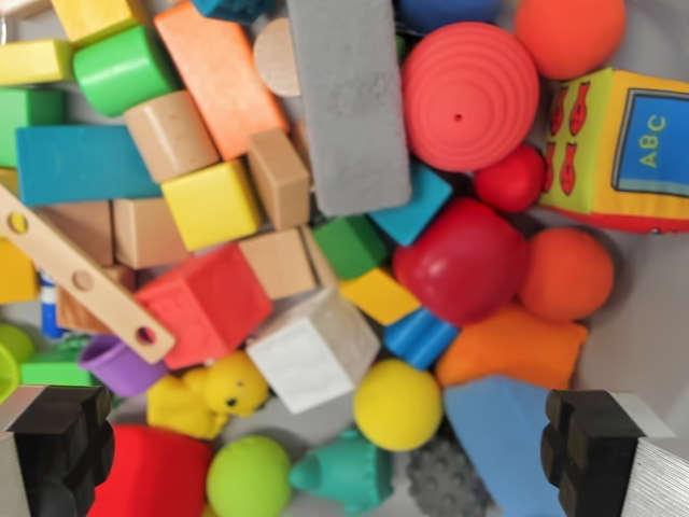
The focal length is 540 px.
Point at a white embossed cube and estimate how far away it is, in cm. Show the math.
Position in the image: (317, 349)
Edge pixels: (270, 384), (363, 318)
Apparent size = sqrt((363 - 270)^2 + (384 - 318)^2) = 114 px
Actual size ≈ 7.5 cm
Distance = focal length * actual size / apparent size = 540 * 7.5 / 114 = 35.5 cm
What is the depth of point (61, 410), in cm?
9.7
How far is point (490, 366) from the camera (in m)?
0.361
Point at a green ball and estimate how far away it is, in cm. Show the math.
Position in the image: (248, 484)
Edge pixels: (208, 476), (287, 476)
Apparent size = 287 - 208 = 79 px
Actual size ≈ 5.7 cm
Distance = focal length * actual size / apparent size = 540 * 5.7 / 79 = 39.0 cm
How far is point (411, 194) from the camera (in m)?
0.325
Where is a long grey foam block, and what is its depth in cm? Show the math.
Position in the image: (346, 53)
Edge pixels: (304, 109), (400, 95)
Apparent size = sqrt((400 - 304)^2 + (109 - 95)^2) = 97 px
Actual size ≈ 5.1 cm
Distance = focal length * actual size / apparent size = 540 * 5.1 / 97 = 28.4 cm
